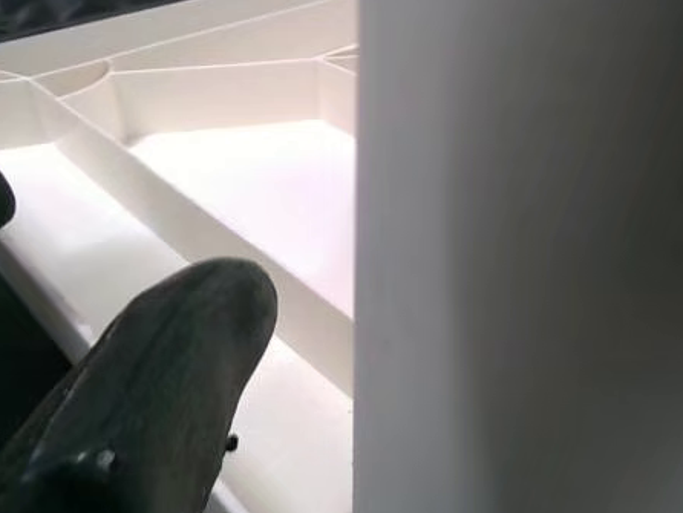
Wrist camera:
The distance from the camera to point (135, 386) is 6.6 cm.
Looking through the camera, point (648, 369) is about 5.2 cm away.
The distance between the lens and point (60, 91) is 26.6 cm.
Judging by eye, point (473, 127) is 6.3 cm from the camera.
Going straight from point (135, 386) to point (60, 91) covers 23.7 cm.
The camera is separated from point (627, 314) by 5.0 cm.
Seen from the camera, point (501, 26) lies at a depth of 5.8 cm.
